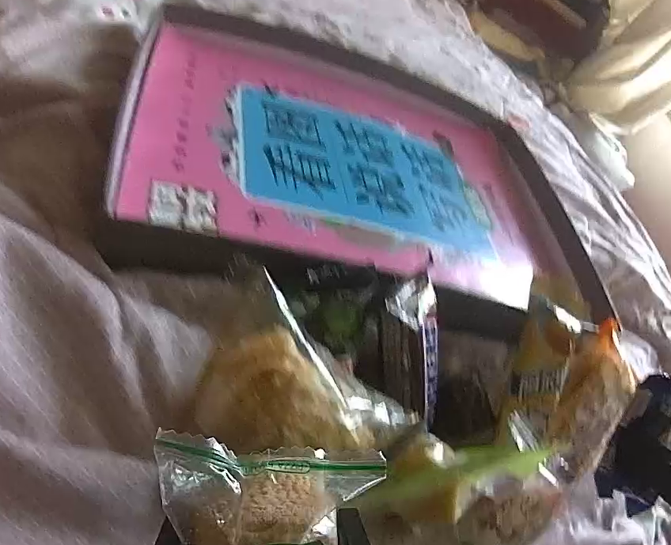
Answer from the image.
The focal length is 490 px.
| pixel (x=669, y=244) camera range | 152.0 cm. |
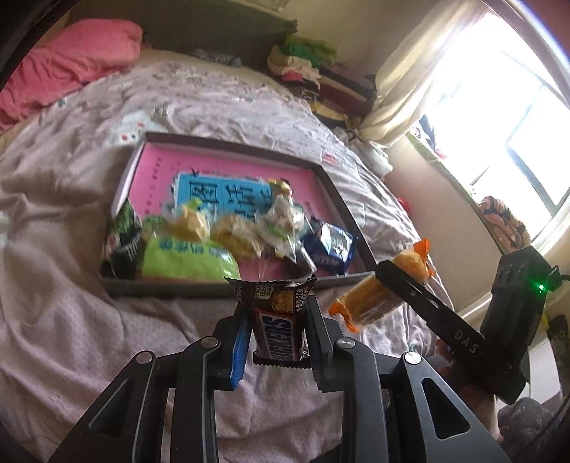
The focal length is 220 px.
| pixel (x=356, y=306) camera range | 18.1 cm. |
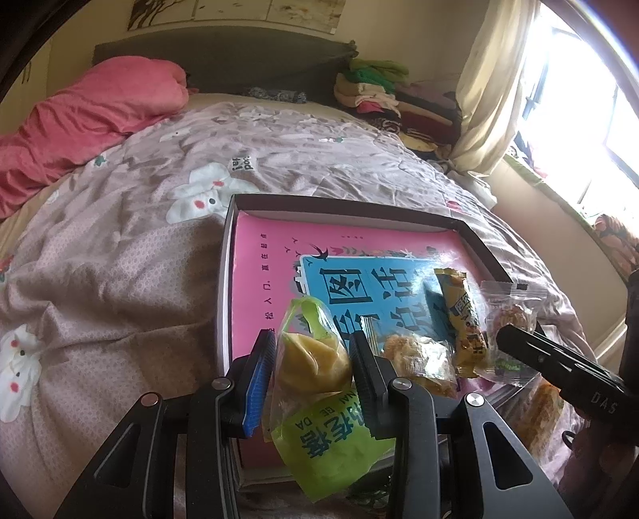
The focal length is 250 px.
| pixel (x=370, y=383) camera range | 8.1 cm. |
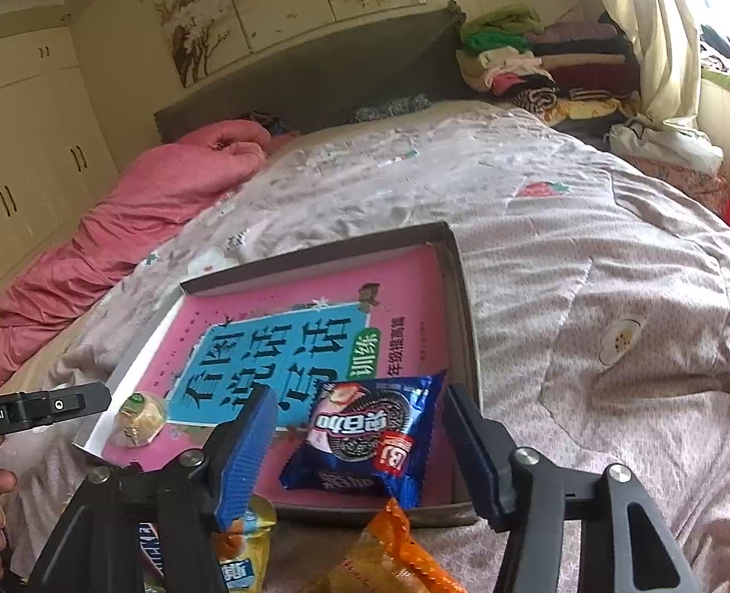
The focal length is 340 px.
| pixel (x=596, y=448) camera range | 13.0 cm. |
